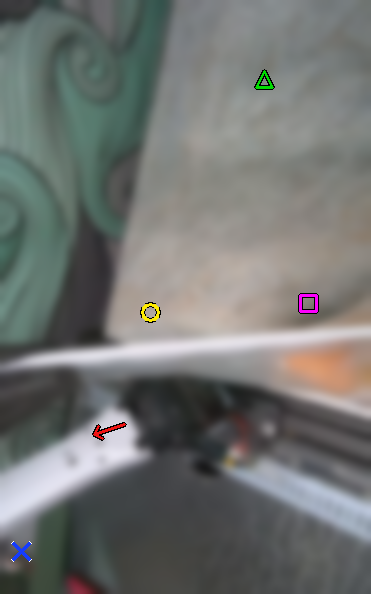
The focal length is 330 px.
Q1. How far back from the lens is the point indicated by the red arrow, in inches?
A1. Around 14.1 inches

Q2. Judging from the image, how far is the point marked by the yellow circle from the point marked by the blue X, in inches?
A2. Around 20.0 inches

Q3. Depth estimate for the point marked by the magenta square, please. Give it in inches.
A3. Around 16.9 inches

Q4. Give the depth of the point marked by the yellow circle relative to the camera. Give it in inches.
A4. Around 23.2 inches

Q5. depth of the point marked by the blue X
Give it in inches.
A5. Around 24.5 inches

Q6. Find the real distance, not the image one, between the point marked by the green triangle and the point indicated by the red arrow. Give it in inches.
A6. Around 21.4 inches

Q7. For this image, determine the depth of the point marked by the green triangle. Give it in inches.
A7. Around 20.5 inches

